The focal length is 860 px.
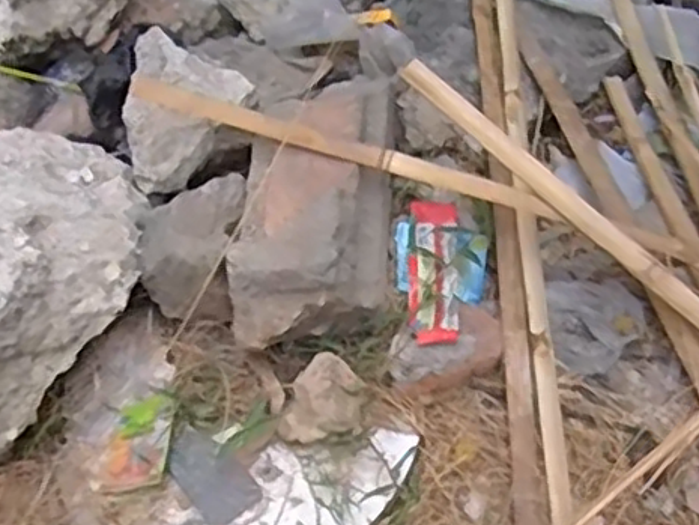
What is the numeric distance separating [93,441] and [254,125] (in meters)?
0.381

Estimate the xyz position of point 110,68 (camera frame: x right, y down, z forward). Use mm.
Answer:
(-288, -234, 1063)

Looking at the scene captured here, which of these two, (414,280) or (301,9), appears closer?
(414,280)

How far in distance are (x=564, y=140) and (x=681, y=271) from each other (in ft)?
0.695

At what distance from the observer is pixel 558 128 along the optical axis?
1084 millimetres

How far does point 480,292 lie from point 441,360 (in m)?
0.117

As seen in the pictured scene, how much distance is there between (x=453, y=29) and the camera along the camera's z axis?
3.841ft

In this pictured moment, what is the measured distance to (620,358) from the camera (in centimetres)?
89.8

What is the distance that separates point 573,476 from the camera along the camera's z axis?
852 mm

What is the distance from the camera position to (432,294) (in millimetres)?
948

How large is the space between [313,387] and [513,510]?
0.768ft

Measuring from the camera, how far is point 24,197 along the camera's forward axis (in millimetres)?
931

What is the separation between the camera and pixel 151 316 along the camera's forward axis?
0.970 metres

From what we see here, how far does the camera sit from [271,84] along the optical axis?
116.4 centimetres

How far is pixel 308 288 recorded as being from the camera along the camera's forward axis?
2.787ft

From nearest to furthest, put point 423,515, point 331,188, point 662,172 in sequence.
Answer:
1. point 423,515
2. point 331,188
3. point 662,172

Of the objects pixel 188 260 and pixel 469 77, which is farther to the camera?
pixel 469 77

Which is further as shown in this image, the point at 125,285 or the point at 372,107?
the point at 372,107

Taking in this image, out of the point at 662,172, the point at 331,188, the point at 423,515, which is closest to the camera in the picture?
the point at 423,515

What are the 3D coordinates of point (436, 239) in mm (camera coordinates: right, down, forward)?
(102, -26, 1003)

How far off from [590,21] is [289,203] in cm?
57.8

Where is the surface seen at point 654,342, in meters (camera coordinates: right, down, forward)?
(0.327, 0.085, 0.910)

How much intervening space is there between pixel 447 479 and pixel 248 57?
0.659 m
